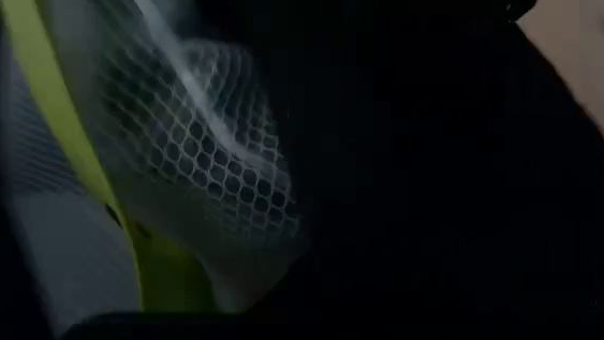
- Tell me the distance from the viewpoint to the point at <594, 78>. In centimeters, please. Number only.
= 20
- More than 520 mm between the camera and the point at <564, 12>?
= no
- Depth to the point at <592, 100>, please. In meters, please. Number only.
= 0.19
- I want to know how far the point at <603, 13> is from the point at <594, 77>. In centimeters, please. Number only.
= 4
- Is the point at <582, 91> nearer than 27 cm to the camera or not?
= yes
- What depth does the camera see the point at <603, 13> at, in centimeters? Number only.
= 20
